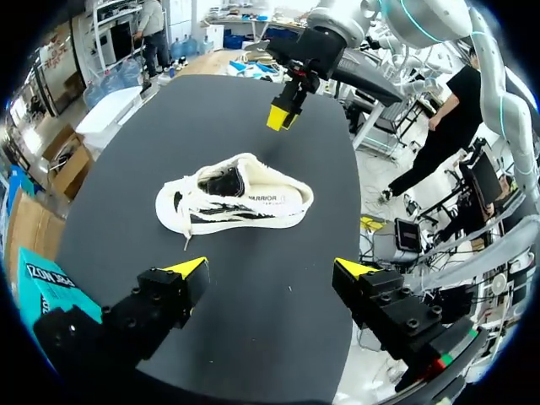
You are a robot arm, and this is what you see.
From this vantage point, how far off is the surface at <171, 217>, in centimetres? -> About 24.6 centimetres from the camera.
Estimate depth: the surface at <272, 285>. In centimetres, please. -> 25.7 centimetres, roughly.
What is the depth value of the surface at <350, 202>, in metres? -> 0.355 metres from the camera.
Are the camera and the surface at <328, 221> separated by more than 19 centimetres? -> yes
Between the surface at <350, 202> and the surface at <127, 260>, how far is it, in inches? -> About 17.9 inches apart.
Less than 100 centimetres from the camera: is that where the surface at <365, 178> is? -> no
